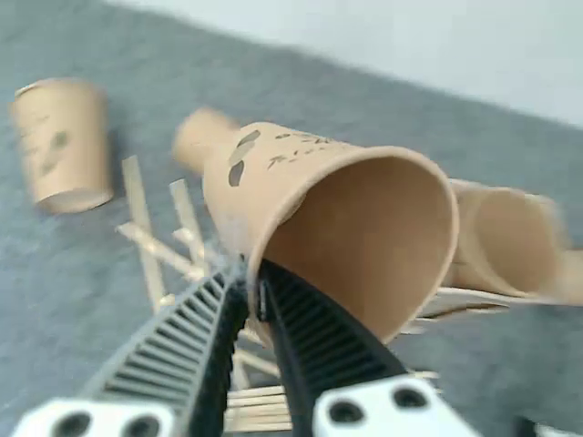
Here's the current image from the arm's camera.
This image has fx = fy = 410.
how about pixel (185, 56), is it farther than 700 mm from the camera no
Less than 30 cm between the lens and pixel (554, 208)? no
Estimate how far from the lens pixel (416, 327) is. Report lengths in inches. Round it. 15 in
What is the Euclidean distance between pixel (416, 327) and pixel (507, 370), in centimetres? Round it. 10 cm
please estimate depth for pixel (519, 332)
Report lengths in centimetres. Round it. 40 cm
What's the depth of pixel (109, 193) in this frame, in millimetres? 358 mm
